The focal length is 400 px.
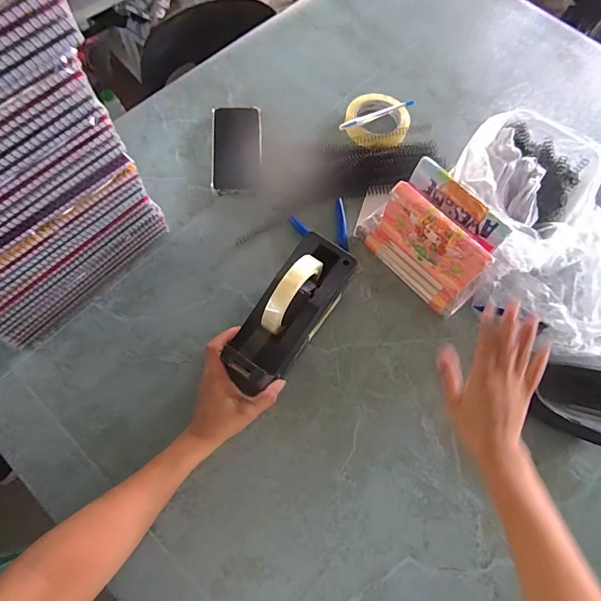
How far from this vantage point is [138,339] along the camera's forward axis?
1.799 feet

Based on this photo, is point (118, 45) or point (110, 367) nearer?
point (110, 367)

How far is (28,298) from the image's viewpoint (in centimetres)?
47.8

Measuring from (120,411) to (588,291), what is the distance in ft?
2.166

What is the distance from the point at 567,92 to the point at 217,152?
668 mm

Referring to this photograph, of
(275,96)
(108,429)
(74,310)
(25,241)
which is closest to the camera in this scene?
(25,241)

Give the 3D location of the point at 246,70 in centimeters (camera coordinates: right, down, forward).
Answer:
(-9.7, -41.5, 71.5)

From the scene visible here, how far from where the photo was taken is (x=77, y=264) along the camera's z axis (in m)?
0.499

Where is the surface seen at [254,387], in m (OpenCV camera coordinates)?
(-0.053, 0.101, 0.464)

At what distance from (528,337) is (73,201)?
0.497m

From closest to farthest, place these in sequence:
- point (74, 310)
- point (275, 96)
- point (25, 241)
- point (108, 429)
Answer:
point (25, 241), point (108, 429), point (74, 310), point (275, 96)

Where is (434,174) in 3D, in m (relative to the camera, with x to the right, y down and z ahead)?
(0.174, -0.164, 0.518)

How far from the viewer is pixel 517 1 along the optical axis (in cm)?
85.7

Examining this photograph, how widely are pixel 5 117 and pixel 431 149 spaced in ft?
1.904

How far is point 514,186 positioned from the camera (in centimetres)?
56.9

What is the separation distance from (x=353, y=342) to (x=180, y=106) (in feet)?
1.654

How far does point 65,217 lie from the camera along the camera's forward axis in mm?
422

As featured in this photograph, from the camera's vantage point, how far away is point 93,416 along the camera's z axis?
0.508m

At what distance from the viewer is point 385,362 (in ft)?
1.788

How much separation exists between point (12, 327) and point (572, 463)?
0.733 m

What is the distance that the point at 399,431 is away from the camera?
0.513 meters

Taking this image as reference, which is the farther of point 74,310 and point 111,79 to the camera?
point 111,79

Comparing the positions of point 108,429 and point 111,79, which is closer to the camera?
point 108,429
